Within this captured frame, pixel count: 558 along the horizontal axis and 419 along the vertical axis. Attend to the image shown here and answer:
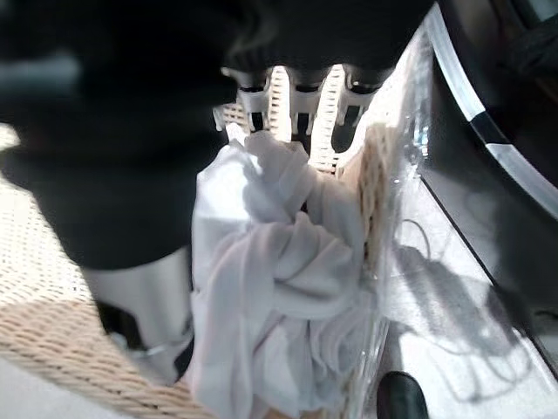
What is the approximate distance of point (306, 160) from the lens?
0.461ft

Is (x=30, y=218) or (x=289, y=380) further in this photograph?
(x=30, y=218)

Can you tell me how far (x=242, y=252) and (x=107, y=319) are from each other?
54mm

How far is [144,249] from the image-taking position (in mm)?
70

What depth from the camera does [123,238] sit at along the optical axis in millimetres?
67

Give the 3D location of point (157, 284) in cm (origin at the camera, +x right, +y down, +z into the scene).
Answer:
(-3.1, 1.7, 7.8)

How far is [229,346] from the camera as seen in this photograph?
0.391 ft

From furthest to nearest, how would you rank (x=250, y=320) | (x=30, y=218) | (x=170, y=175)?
(x=30, y=218) → (x=250, y=320) → (x=170, y=175)

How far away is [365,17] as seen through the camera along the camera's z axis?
0.210 ft

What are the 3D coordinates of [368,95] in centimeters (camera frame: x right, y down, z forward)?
(4.4, -5.5, 11.9)

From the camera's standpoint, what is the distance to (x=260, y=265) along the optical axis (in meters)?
0.116

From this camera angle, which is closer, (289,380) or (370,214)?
(289,380)

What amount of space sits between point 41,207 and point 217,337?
8.4cm

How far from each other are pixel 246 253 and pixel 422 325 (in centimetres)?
47.8

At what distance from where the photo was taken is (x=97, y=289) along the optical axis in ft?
0.252

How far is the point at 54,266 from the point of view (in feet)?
0.860

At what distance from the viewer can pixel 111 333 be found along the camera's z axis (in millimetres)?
87

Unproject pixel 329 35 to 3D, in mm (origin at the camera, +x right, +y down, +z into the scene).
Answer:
(15, -45, 67)

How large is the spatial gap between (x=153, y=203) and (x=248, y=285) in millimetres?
63

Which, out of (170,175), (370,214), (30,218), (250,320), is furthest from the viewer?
(30,218)

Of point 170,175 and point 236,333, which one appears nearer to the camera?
point 170,175
